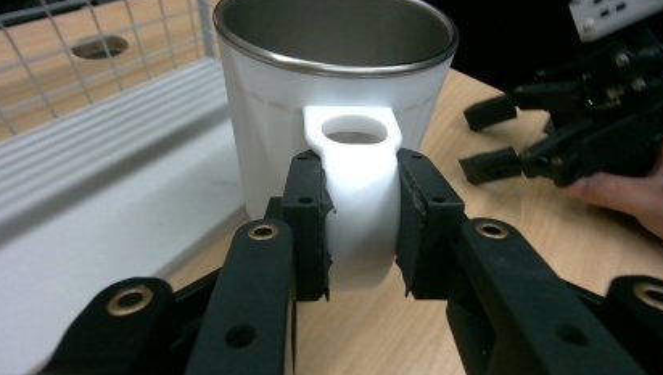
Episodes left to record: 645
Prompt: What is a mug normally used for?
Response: Drinking hot drinks

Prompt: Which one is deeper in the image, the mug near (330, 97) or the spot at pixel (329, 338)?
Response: The spot at pixel (329, 338).

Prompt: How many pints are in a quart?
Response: Two pints

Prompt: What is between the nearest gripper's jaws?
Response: The mug's handle

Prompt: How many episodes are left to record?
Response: There are 645 episodes left to record.

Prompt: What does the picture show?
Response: A black robot gripper holds a white mug by its handle above a wooden table, with another black gripper and part of a hand on the right.

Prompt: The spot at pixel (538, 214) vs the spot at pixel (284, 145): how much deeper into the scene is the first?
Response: 14.5 cm.

